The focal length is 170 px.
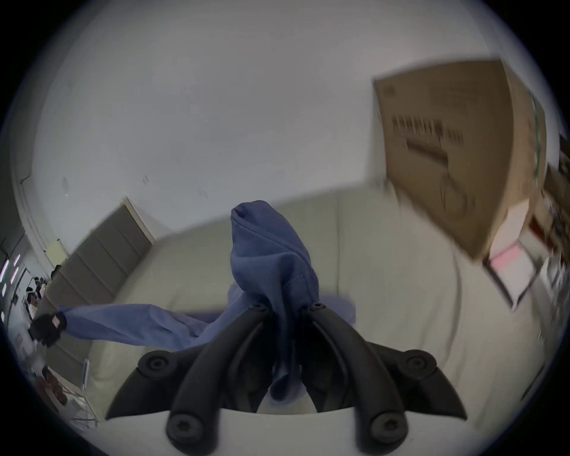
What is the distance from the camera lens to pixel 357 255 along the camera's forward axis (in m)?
0.40

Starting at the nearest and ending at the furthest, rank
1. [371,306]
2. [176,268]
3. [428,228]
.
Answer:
1. [371,306]
2. [428,228]
3. [176,268]

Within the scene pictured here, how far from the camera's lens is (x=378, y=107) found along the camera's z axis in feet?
1.78

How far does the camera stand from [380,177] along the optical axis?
2.387 feet

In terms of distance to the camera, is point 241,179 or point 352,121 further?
point 241,179

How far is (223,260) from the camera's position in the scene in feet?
1.80

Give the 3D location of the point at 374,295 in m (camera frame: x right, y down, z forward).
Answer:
(0.184, 0.138, 0.297)

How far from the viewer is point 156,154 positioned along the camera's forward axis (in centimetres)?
66.2

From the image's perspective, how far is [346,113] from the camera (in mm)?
581

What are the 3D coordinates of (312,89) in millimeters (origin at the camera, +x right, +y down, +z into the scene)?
(114, -568, 530)

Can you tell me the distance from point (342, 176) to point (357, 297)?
1.975ft

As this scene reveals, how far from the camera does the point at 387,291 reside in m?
0.29

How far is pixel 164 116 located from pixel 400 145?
106.2cm

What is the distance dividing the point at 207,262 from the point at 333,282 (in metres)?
0.44

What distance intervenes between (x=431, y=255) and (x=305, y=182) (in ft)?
1.98

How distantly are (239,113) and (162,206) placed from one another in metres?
0.70

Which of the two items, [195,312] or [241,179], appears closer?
[195,312]

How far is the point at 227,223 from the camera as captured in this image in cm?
78.9

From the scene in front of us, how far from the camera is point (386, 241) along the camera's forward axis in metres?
0.40

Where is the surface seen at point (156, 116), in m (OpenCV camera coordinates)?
(-0.635, -0.553, 0.549)

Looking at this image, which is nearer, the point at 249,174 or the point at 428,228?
the point at 428,228

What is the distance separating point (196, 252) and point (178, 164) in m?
0.46

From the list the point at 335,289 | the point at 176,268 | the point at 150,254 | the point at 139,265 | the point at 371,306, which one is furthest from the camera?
the point at 150,254
